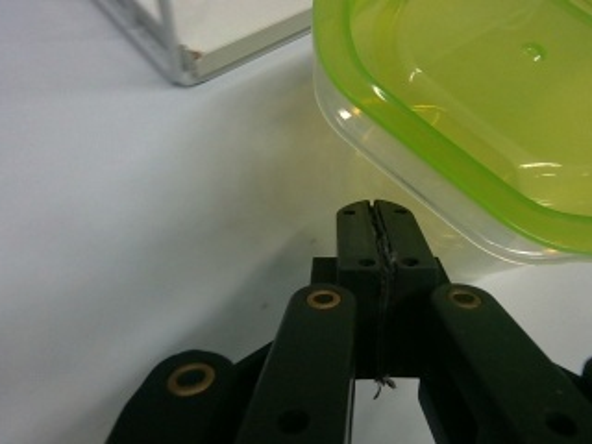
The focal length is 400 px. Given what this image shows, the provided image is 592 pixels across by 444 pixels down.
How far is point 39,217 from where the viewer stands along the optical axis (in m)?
0.12

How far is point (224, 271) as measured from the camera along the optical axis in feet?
0.40

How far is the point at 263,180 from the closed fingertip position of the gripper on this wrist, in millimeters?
44

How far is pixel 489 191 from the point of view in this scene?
104mm

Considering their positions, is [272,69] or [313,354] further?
[272,69]

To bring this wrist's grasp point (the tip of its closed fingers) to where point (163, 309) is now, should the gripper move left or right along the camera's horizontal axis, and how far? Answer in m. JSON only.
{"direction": "left", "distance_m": 0.056}

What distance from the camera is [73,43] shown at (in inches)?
5.98

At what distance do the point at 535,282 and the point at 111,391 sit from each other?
129 millimetres

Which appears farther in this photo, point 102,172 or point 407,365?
point 102,172

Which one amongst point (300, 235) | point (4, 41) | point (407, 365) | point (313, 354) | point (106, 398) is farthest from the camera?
point (4, 41)

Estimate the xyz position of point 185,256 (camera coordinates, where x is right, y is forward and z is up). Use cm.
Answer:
(-3.2, 12.2, -1.0)

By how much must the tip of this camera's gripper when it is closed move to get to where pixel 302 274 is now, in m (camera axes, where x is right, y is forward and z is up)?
(-0.018, 0.010, -0.008)

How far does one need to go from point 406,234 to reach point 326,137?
6.8 centimetres

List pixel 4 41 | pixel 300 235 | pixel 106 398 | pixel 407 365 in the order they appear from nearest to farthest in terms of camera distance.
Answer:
1. pixel 407 365
2. pixel 106 398
3. pixel 300 235
4. pixel 4 41

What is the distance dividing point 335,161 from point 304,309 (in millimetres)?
78

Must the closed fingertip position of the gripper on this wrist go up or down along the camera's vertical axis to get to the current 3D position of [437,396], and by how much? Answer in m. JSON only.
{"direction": "down", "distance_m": 0.024}

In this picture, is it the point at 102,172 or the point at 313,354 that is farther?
the point at 102,172

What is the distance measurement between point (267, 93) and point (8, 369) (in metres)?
0.11

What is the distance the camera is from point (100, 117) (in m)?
0.14

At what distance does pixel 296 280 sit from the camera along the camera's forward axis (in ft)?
0.40

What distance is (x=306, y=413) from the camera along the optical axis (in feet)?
0.16

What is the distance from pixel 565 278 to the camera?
0.429ft

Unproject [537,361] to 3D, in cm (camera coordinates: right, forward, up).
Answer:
(3.5, 5.4, -2.0)

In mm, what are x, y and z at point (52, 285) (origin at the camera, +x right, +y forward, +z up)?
(-65, 114, -17)

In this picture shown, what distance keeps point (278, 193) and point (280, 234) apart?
0.59 inches

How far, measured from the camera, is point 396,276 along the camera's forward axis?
76 millimetres
